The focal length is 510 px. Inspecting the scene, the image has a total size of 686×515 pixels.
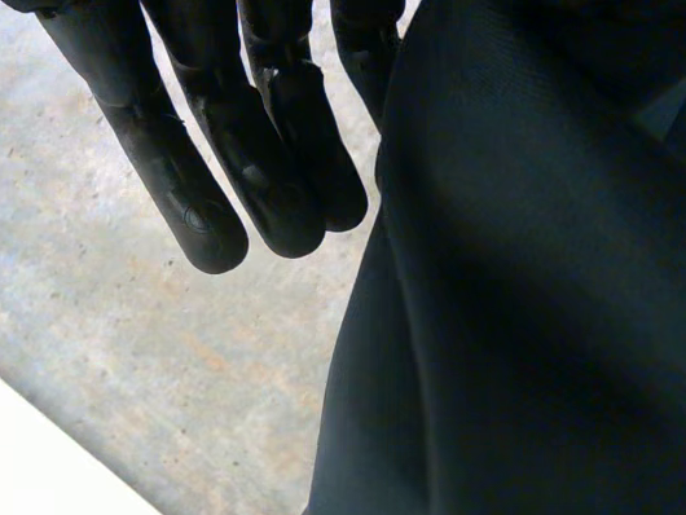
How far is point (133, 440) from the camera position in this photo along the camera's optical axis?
75.8 centimetres

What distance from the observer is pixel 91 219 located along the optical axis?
78.8 cm

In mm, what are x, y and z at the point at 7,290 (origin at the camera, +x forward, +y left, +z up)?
(775, 514, -51)

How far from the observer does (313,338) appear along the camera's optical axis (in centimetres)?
78.5

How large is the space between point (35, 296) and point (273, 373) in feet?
1.255

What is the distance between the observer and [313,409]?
76.9 cm

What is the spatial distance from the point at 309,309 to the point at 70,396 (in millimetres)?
383

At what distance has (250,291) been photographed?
788 millimetres

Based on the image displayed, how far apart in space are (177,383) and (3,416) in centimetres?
25.3

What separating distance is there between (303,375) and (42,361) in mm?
396

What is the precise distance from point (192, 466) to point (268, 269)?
31.6 cm

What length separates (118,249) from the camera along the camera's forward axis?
0.785 m

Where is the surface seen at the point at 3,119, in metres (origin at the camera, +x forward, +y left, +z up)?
(0.798, 0.533, 0.216)

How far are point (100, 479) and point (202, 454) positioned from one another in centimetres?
15.4

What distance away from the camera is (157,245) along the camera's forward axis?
787 mm

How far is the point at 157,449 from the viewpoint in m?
0.758

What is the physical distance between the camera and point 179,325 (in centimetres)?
77.8

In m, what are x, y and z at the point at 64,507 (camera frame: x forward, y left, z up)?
(0.698, 0.387, -0.348)
